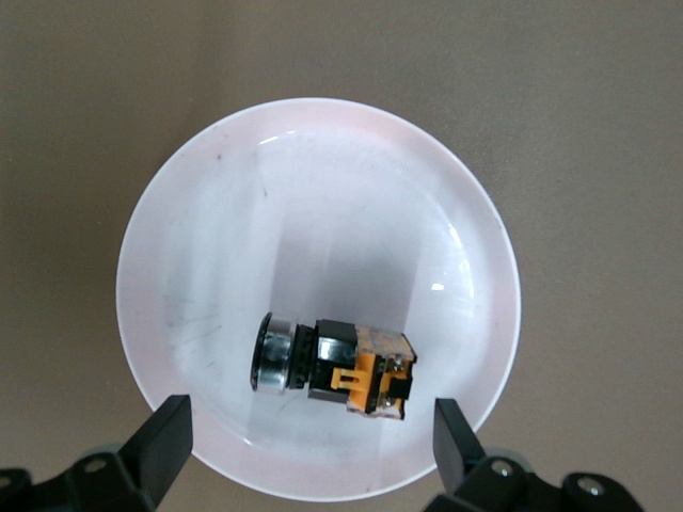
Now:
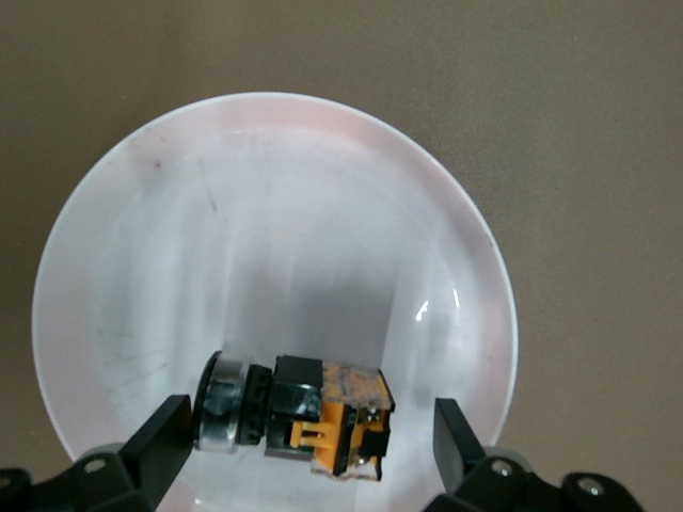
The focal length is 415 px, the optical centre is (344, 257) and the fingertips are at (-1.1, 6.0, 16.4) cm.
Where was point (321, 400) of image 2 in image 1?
[356, 352]
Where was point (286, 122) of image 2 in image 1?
[329, 122]
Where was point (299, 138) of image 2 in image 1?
[339, 136]
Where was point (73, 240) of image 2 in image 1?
[148, 221]
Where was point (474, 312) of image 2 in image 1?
[484, 286]
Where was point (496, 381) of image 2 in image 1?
[502, 343]
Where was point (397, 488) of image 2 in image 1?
[415, 434]
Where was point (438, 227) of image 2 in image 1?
[455, 213]
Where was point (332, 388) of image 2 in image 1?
[365, 343]
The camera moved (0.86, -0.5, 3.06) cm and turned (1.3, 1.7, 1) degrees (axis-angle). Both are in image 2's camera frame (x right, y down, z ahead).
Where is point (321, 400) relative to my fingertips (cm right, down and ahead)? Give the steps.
Match in image 1: (356, 352)
Lens distortion: small
With the camera's turn undone = (356, 352) rotated by (-1.3, -1.7, -1) degrees = (345, 362)
Parallax in y = 362 - 400 = -38 px
Pixels from centre = 362 - 257 = 105 px
Depth = (focal length * move down - pixels from centre * move ahead) / parallax = (415 * (-0.5) - 105 * 3.06) / (-38) = (-207.5 - 321.3) / (-38) = -528.8 / (-38) = 13.9 cm
Right of the camera = (x - centre x) * depth / focal length = (321 - 344) * 13.9 / 415 = -0.8 cm
Down from the camera = (y - centre y) * depth / focal length = (400 - 257) * 13.9 / 415 = 4.8 cm
Offset = (right, down, depth) - fingertips = (-0.8, 4.8, 13.9) - (-1.1, 6.0, 16.4) = (0.3, -1.2, -2.5) cm
Would the fingertips close on that exact spot? maybe
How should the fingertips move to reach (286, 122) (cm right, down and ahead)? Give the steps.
Match in image 1: (329, 122)
Lens distortion: small
With the camera's turn undone = (329, 122) rotated by (-1.3, -1.7, -1) degrees = (315, 133)
Parallax in x = 315 - 286 = 29 px
Pixels from centre = 315 - 344 = -29 px
Depth = (focal length * move right - pixels from centre * move ahead) / parallax = (415 * 0.86 - (-29) * 3.06) / 29 = (356.9 - (-88.74)) / 29 = 445.64 / 29 = 15.4 cm
Right of the camera = (x - centre x) * depth / focal length = (286 - 344) * 15.4 / 415 = -2.2 cm
Down from the camera = (y - centre y) * depth / focal length = (122 - 257) * 15.4 / 415 = -5.0 cm
Offset = (right, down, depth) - fingertips = (-2.2, -5.0, 15.4) - (-1.1, 6.0, 16.4) = (-1.1, -11.0, -1.0) cm
Would the fingertips close on that exact spot? no
